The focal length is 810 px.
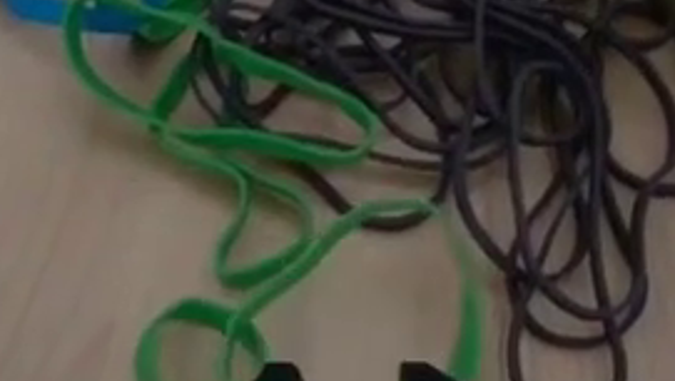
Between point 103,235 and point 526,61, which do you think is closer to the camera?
point 103,235

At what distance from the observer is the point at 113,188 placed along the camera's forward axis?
19.1 cm

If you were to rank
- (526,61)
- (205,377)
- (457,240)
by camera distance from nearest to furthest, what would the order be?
(205,377) < (457,240) < (526,61)

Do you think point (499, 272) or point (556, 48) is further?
point (556, 48)

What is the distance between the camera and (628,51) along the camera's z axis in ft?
0.722

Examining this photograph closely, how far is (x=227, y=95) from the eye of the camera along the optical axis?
0.202 m

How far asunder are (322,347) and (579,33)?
0.375 feet

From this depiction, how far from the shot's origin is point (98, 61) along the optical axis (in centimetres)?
20.8

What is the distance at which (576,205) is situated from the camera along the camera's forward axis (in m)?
0.197

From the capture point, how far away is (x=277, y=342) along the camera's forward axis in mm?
175

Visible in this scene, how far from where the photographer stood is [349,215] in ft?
0.625

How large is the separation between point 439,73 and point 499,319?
6.7cm

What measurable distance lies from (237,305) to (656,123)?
0.383ft

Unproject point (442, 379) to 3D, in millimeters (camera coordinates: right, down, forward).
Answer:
(13, 23, 98)

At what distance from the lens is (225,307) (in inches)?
7.00

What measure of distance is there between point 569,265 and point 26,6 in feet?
0.484

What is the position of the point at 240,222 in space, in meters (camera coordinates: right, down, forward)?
(-0.023, 0.008, 0.187)

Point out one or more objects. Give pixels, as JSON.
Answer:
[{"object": "loose green band", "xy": [257, 282]}]
